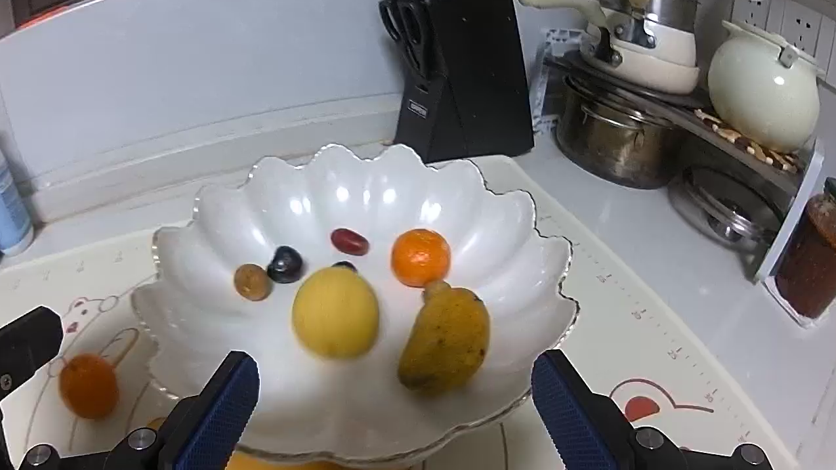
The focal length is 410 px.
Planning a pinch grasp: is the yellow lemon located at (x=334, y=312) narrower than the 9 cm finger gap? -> yes
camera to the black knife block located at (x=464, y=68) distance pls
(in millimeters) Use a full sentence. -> From where the picture was taken, the black knife block located at (x=464, y=68) is about 399 mm away.
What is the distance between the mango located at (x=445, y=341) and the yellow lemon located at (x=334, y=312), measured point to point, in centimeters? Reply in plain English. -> Straight-line distance, the mango located at (x=445, y=341) to the yellow lemon located at (x=334, y=312): 6.6 cm.
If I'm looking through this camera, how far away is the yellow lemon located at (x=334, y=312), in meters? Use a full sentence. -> The yellow lemon located at (x=334, y=312) is at a depth of 0.230 m.
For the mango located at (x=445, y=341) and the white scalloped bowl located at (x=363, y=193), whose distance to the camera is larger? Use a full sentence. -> As for the mango located at (x=445, y=341) and the white scalloped bowl located at (x=363, y=193), the farther away is the white scalloped bowl.
